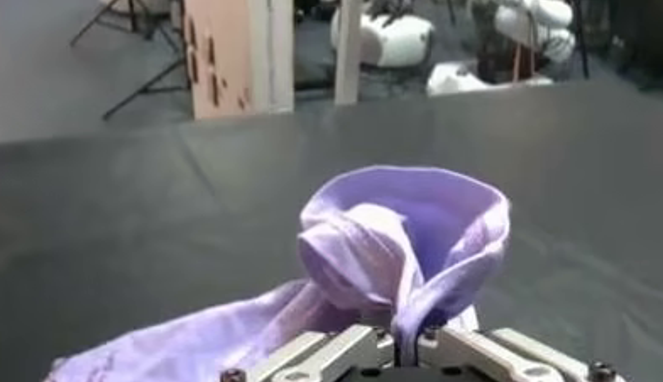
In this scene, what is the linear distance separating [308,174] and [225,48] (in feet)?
3.492

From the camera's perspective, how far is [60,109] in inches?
97.82

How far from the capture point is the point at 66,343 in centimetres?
36.5

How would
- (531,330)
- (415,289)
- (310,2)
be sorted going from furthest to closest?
(310,2) > (531,330) > (415,289)

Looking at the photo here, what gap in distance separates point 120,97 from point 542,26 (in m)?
1.839

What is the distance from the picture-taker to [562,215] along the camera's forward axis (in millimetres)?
513

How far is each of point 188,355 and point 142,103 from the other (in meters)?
2.413

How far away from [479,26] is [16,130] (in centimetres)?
192.8

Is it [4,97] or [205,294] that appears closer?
[205,294]

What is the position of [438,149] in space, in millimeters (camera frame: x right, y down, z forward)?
(120, -46, 607)

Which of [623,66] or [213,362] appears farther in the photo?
[623,66]

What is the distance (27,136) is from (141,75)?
683 millimetres

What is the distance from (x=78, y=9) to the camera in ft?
11.996

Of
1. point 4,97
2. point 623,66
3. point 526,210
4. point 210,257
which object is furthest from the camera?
point 623,66

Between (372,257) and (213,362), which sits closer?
(372,257)

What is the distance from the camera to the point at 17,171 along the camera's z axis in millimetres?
524

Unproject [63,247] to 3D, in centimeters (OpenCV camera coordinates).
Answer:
(-20.4, 4.3, 44.2)

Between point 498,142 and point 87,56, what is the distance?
9.344ft

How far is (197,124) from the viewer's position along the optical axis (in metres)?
0.618

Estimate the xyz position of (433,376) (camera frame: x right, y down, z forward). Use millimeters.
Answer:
(33, 59, 174)

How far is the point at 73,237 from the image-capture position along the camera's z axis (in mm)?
452

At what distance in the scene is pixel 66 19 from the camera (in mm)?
3458

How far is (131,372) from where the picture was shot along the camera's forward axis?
295 mm
